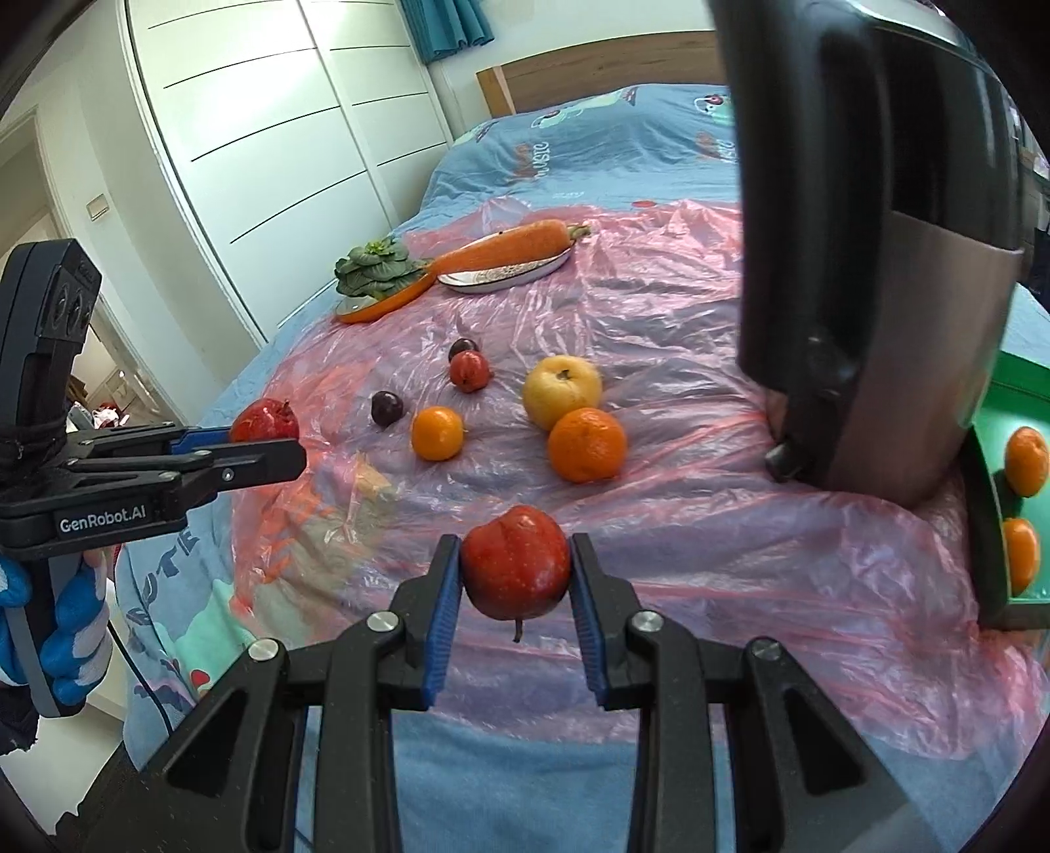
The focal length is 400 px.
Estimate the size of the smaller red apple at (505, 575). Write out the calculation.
Actual size ≈ 3.3 cm
Endpoints: (473, 606), (559, 525)
Size in pixels = √((559 - 473)² + (606 - 525)²) = 118 px
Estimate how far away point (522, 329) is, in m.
0.355
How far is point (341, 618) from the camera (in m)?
0.208
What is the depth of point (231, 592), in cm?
24.8
